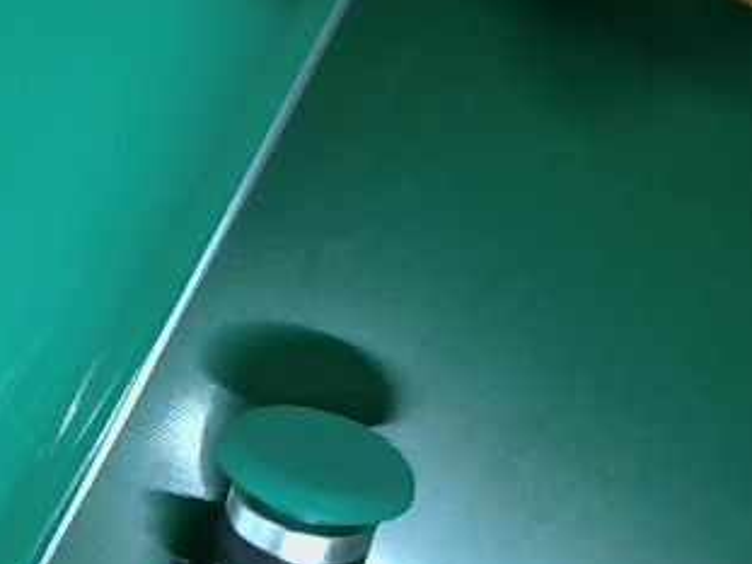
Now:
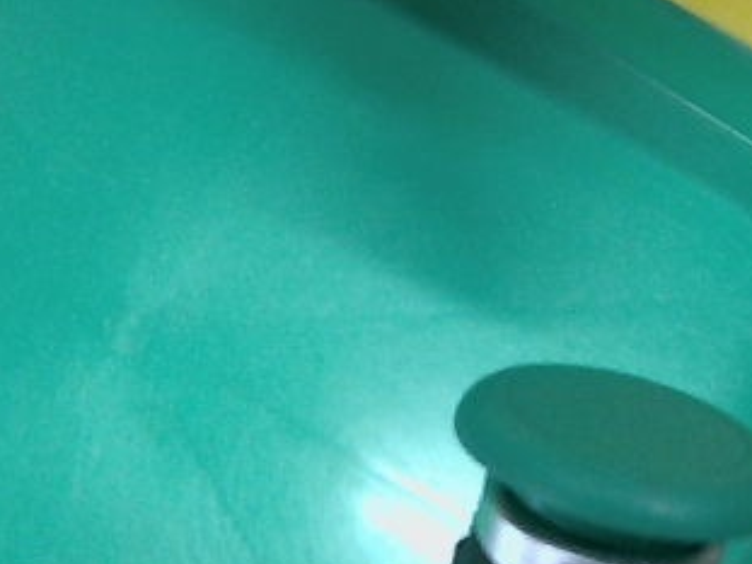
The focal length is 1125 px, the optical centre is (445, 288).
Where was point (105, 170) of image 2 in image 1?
out of view
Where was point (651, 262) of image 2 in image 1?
out of view
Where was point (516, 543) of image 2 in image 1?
moved
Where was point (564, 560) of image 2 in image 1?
moved
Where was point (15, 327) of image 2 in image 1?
out of view
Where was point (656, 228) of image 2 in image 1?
out of view
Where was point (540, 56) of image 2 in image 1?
out of view
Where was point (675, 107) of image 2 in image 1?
out of view
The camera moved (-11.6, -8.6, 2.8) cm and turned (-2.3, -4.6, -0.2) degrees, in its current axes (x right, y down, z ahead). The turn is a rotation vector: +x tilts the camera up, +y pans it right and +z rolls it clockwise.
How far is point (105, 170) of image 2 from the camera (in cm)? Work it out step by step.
In image 1: out of view, so can't triangulate
Depth by eye ~ 24.1 cm
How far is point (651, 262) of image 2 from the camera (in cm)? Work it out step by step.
In image 1: out of view, so can't triangulate
Depth by eye ~ 24.4 cm
